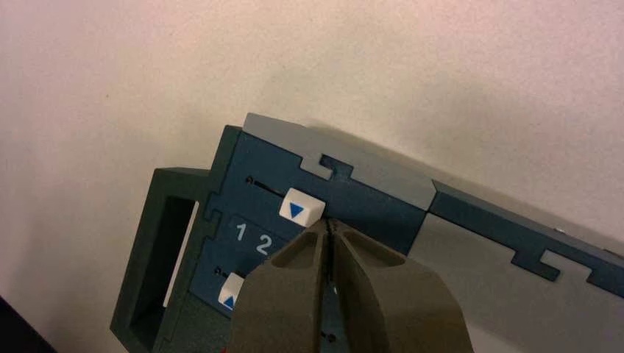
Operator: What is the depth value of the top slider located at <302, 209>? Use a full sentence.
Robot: The distance between the camera and the top slider located at <302, 209> comes out to 14.9 cm.
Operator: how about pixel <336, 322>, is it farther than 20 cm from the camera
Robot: Nope.
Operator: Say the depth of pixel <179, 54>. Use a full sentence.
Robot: In this image, the depth of pixel <179, 54> is roughly 27.8 cm.
